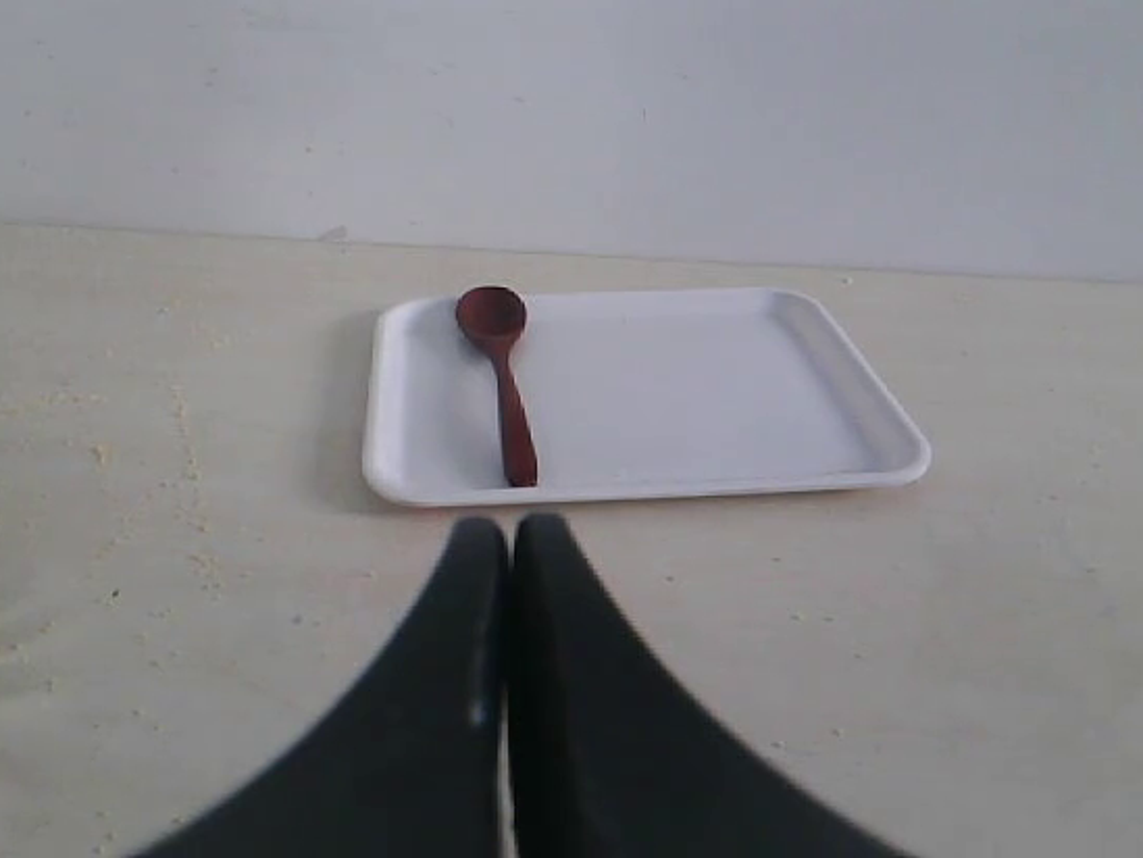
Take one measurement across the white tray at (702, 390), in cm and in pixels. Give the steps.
Physical size ≈ 26.3 cm
Opposite edges: (369, 405), (885, 387)
Apparent size = √((885 − 369)² + (405 − 387)²) = 516 px
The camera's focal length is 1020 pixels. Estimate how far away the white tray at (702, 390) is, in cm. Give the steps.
Depth = focal length × physical size / apparent size = 1020 × 26.3 / 516 = 52.0 cm
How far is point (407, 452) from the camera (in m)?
0.490
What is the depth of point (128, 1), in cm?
65.7
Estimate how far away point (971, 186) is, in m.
0.643
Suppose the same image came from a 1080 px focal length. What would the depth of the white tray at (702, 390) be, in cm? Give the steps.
Depth = focal length × physical size / apparent size = 1080 × 26.3 / 516 = 55.0 cm
